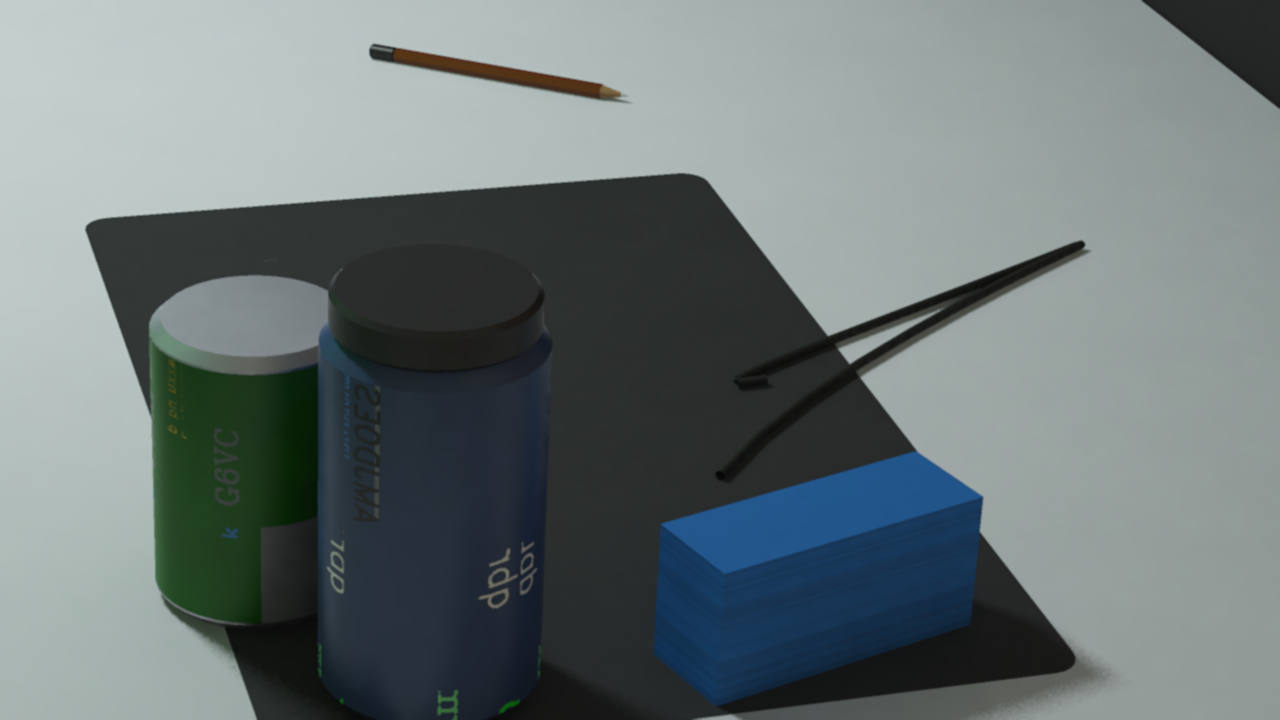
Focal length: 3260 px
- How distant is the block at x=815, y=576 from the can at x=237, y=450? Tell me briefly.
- approx 0.21 meters
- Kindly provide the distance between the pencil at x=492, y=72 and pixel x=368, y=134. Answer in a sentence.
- I'd say 0.10 meters.
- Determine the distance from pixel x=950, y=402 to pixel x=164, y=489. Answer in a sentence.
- It's about 0.36 meters.
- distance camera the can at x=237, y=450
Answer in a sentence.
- I'd say 1.14 meters.
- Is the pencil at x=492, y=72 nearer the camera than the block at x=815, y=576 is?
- no
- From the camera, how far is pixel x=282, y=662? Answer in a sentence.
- It's 1.16 meters away.
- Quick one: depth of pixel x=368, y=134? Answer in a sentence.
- I'd say 1.59 meters.
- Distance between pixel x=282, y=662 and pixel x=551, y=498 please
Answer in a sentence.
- It comes to 0.16 meters.
